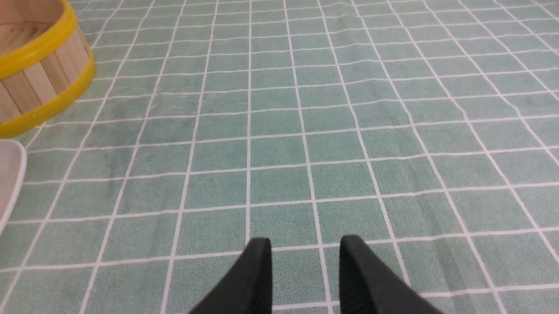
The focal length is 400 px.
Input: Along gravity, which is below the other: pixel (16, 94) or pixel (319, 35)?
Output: pixel (319, 35)
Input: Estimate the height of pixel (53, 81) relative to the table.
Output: 1.1 in
